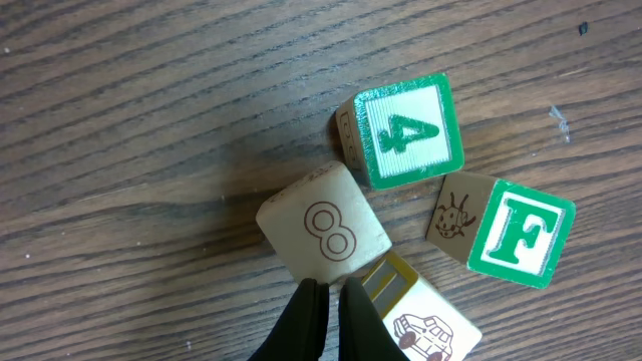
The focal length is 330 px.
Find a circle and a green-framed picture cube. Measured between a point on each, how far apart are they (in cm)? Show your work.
Circle: at (337, 239), depth ≈ 9.5 cm
Green-framed picture cube: at (397, 118), depth ≈ 9.4 cm
Gap across the image ≈ 3.9 cm
Depth gap = 9.5 - 9.4 = 0.1 cm
Distance = sqrt(gap across the image^2 + depth gap^2) = sqrt(3.9^2 + 0.1^2) = 3.9 cm
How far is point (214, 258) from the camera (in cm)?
12.2
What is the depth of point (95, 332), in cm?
12.0
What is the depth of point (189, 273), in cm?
12.2
